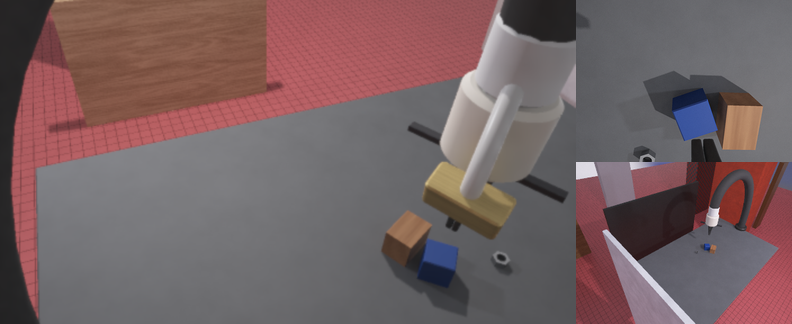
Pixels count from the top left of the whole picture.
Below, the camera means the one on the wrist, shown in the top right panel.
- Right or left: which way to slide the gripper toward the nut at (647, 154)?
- left
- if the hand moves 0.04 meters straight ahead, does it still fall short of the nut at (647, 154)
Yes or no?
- yes
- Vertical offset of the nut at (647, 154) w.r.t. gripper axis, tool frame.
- 0.078 meters down
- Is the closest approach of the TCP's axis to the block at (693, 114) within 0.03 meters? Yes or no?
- yes
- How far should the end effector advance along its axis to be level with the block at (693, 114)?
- 0.065 meters
